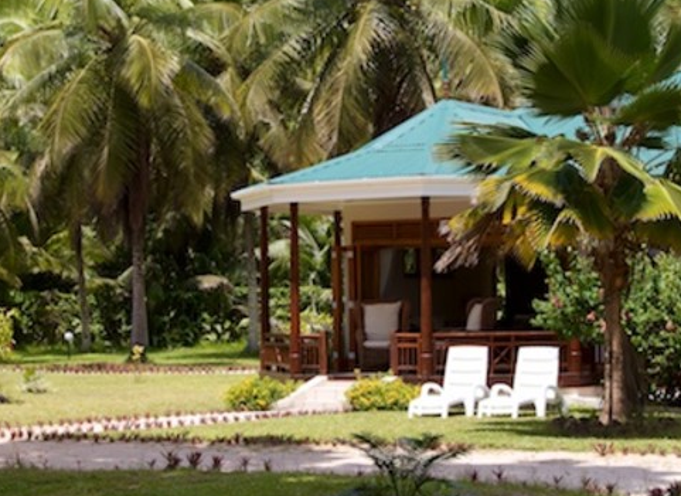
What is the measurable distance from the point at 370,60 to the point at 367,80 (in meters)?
0.40

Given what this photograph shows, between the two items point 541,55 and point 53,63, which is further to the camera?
point 53,63

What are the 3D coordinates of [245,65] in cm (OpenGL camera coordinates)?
(-225, 433, -3480)

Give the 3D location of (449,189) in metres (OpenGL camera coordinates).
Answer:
(1.53, 0.82, -20.65)

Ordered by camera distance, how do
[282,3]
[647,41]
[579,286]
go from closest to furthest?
[647,41] → [579,286] → [282,3]

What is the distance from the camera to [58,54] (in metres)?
32.8

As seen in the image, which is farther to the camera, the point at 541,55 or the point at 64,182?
the point at 64,182

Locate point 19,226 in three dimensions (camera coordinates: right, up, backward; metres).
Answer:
(-8.57, 0.58, -38.93)

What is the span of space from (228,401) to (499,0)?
55.5 feet

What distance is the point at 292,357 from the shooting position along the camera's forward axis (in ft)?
72.1

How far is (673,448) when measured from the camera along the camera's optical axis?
14.7 metres

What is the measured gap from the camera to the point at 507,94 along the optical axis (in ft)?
99.9

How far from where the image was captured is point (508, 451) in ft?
48.4

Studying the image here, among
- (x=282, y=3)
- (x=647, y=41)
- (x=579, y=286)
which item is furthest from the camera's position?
(x=282, y=3)

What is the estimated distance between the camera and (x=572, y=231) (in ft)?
49.6

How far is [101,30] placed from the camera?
105 ft

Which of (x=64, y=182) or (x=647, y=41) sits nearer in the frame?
(x=647, y=41)

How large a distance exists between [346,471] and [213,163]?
70.3 ft

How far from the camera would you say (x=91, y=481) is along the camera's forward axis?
1242cm

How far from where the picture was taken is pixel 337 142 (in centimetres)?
2869

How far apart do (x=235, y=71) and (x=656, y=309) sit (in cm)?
1677

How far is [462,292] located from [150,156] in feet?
34.6

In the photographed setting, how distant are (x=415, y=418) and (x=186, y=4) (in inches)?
713
